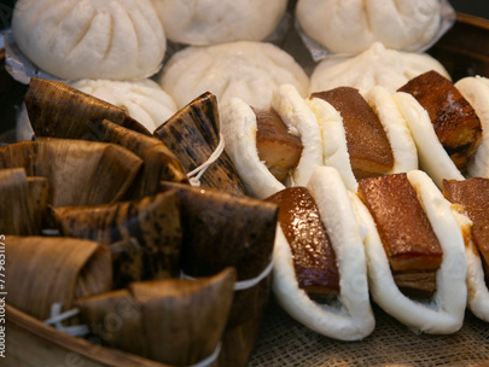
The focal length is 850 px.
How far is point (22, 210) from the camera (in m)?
0.396
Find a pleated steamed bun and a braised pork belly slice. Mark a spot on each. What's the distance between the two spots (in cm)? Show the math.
Pleated steamed bun: pixel (89, 27), depth ≈ 53.1 cm
Braised pork belly slice: pixel (403, 233), depth ≈ 42.5 cm
Offset across the image ≈ 21.9 cm
Depth offset = 53.1 − 42.5 = 10.6 cm
Straight-line distance = √(offset across the image² + depth offset²) = √(21.9² + 10.6²) = 24.3 cm
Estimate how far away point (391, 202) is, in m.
0.438
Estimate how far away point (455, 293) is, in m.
0.429
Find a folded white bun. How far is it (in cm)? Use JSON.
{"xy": [348, 263], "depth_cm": 41.3}
